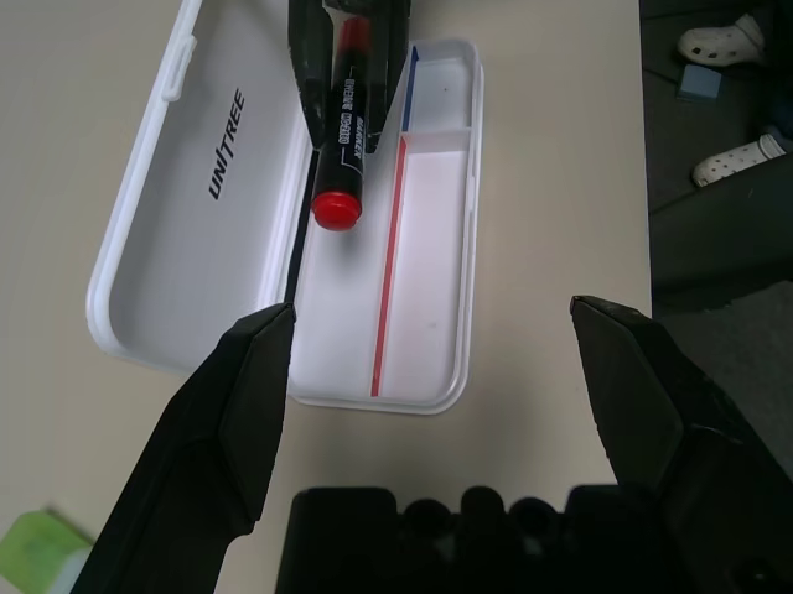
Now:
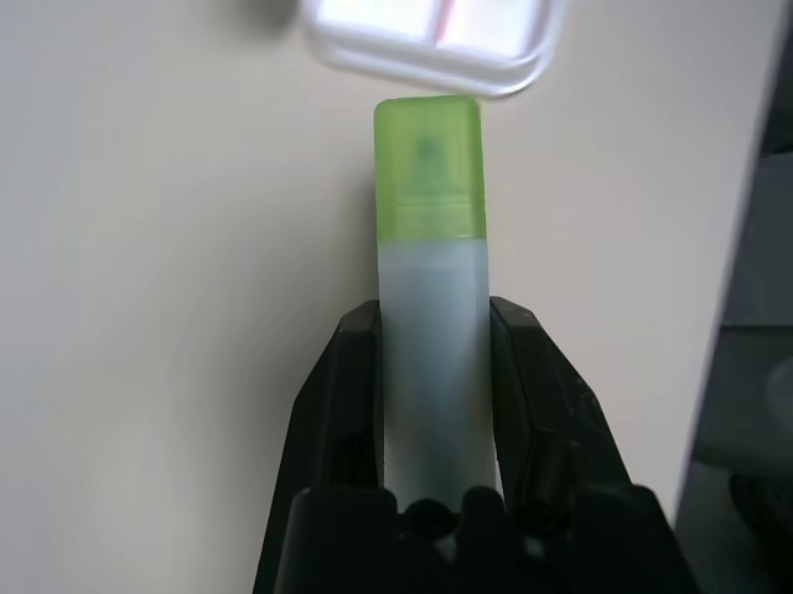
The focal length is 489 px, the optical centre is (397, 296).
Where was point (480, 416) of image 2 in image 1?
out of view
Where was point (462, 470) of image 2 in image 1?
out of view
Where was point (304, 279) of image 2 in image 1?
out of view
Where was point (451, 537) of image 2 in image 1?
on the gripper
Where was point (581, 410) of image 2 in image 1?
on the gripper
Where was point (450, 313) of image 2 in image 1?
out of view
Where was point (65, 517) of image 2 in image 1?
out of view
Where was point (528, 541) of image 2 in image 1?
on the gripper
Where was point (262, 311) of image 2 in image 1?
out of view
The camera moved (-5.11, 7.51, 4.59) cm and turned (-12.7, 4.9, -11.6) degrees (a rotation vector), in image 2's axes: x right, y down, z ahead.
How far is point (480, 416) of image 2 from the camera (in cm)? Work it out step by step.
Match in image 1: out of view, so can't triangulate
Depth ≈ 10.8 cm
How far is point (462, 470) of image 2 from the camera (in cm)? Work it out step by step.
Match in image 1: out of view, so can't triangulate
Depth ≈ 10.7 cm
